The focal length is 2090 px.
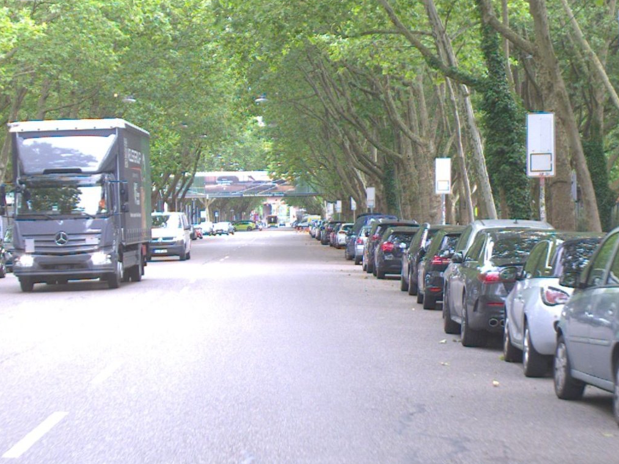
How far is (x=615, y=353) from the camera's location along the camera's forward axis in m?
16.7

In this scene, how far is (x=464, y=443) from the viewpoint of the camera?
1459 centimetres

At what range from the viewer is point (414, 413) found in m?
16.7

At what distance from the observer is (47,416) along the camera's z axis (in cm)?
1606

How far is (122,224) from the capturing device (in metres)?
46.8

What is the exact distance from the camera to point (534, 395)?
19093mm

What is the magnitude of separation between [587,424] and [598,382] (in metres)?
1.49

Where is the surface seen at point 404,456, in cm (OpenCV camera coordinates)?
(62, 144, 1352)

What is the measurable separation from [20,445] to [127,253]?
1295 inches

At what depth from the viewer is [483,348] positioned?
25.9 m

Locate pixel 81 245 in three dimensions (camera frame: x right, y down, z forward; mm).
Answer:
(-5096, 291, 46782)

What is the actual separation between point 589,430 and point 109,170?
32.1 metres

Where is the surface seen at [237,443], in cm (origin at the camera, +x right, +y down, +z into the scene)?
(-49, 142, 1416)

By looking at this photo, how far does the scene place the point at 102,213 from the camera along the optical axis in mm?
46755

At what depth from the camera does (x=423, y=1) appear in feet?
206
